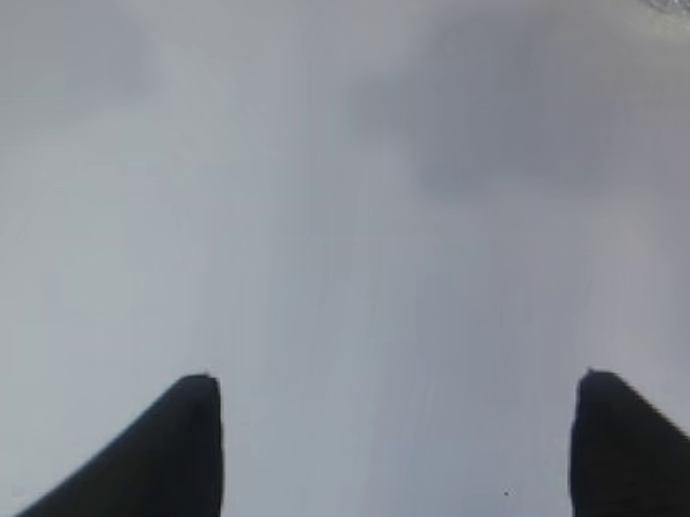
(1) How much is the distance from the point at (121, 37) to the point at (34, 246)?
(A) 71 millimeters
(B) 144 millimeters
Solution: A
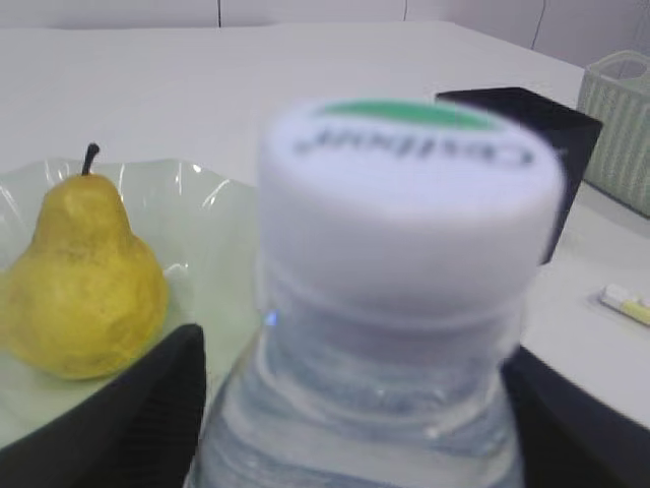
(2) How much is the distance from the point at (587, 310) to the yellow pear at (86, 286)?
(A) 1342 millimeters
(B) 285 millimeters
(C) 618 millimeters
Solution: B
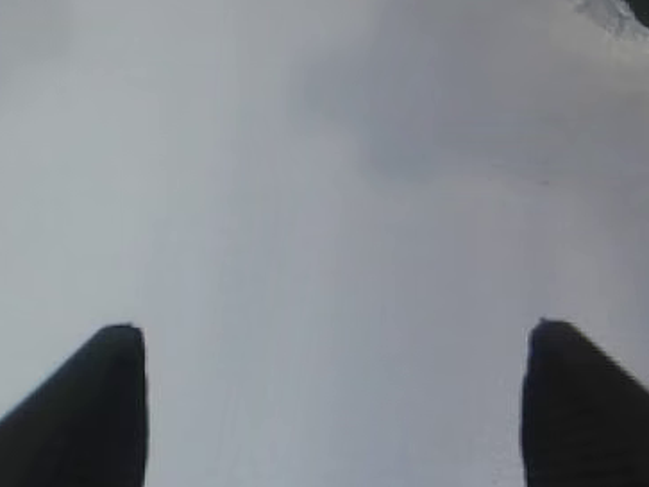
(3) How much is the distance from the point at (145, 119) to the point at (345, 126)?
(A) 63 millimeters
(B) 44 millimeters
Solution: A
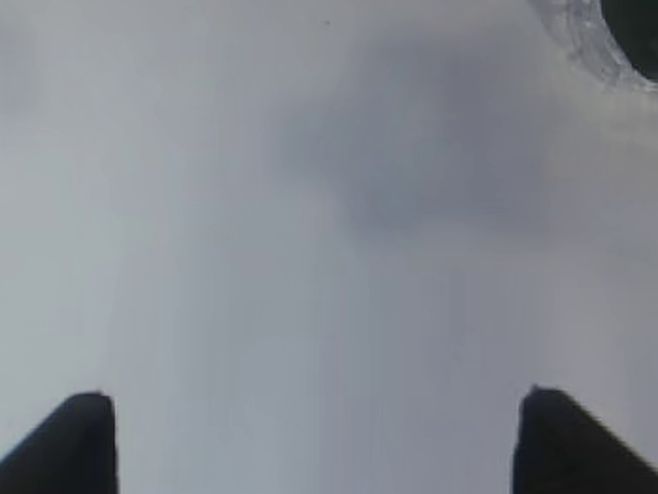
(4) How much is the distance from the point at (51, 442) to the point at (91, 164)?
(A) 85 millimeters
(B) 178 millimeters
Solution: B
